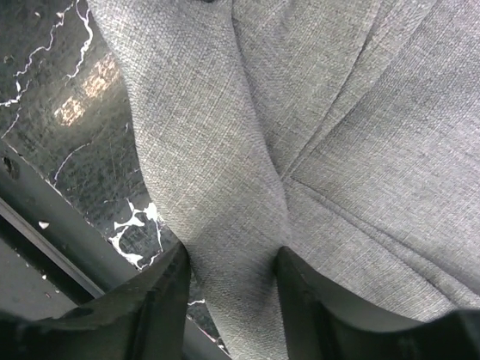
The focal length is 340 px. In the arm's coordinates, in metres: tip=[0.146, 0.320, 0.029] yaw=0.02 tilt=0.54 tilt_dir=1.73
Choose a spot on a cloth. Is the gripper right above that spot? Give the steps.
Cloth: at (333, 129)
Going straight down, the gripper lands at: (230, 253)
Gap right in the image: about 0.043 m
Gap up in the image: about 0.052 m
Image right, in the arm's axes = (cos(yaw), sin(yaw)) = (cos(0.02), sin(0.02)) = (1.000, 0.020)
Image up, in the arm's axes = (-sin(yaw), cos(yaw)) = (-0.020, 1.000)
Move = gap right * image right + gap up * image up = 0.043 * (1.000, 0.020) + 0.052 * (-0.020, 1.000) = (0.042, 0.053) m
Goal = tip + move = (0.146, 0.320) + (0.042, 0.053) = (0.188, 0.373) m
Distance to move = sqrt(0.042^2 + 0.053^2) = 0.068 m
Lined up (within 0.02 m)? 0.068 >= 0.02, so no
